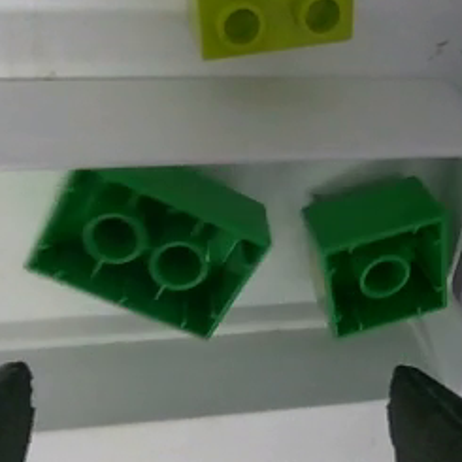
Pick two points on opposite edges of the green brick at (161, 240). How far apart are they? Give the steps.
Physical size ≈ 4.8 cm
Opposite edges: (59, 198), (248, 277)
Size in the image = √((248 - 59)² + (277 - 198)²) = 205 px
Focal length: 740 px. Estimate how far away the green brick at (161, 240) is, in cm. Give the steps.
Depth = focal length · physical size / size in the image = 740 · 4.8 / 205 = 17.3 cm
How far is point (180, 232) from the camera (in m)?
0.164
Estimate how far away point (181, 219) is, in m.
0.166
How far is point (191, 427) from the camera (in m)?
0.242
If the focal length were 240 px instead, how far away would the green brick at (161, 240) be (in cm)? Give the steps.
Depth = focal length · physical size / size in the image = 240 · 4.8 / 205 = 5.6 cm
